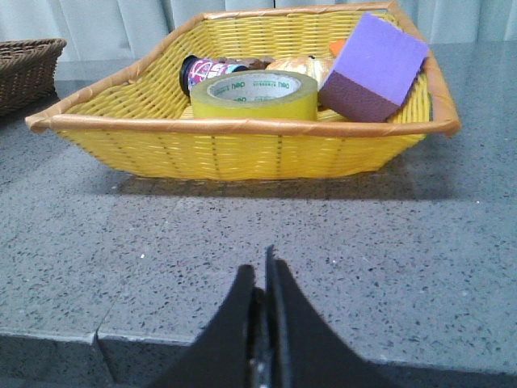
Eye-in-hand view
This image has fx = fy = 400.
### Can you confirm the yellow basket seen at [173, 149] lies to the right of the end effector?
no

### Side of the purple block with respect to the end effector: left or right?
right

### My camera shows the purple block; should I move up or down in this frame to point straight at it?
up

### Question for the scene: gripper goes 62 cm ahead in its facing direction — is the tape still beyond it?
no

### In the wrist-mounted camera's picture, how far above or below the tool's aim does the tape appear?
up by 1.8 cm

### How far left or right of the fingertips is the tape?
left by 0.7 cm

### Would the gripper still be short of the yellow basket after advancing 10 cm in the direction it points?
yes

